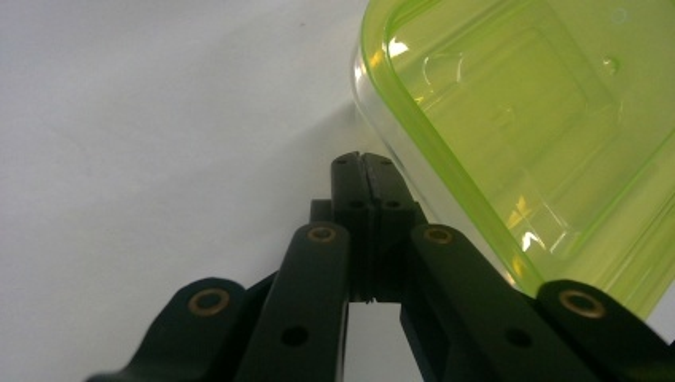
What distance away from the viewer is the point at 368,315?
0.128 metres

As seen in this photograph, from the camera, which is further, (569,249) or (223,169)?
(569,249)

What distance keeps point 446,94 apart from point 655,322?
150 millimetres

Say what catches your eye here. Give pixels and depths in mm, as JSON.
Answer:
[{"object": "yellow-green lidded container", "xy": [526, 136], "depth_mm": 153}]

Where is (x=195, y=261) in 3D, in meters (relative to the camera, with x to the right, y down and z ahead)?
(-0.048, 0.024, 0.115)

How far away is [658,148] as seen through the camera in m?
0.174

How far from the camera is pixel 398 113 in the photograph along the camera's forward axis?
0.422ft

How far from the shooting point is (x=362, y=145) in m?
0.128

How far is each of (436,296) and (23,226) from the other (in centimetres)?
12.1

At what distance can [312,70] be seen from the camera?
13.4cm

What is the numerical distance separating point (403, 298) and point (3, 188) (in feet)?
0.400

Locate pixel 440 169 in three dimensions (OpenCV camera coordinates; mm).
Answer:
(38, -8, 130)

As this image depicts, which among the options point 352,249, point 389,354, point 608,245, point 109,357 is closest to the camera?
point 352,249

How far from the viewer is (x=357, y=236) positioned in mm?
84

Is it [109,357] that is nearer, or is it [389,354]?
[109,357]

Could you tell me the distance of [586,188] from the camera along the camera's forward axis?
0.160 meters

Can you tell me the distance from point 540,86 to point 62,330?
0.208m

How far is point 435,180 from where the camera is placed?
131 mm
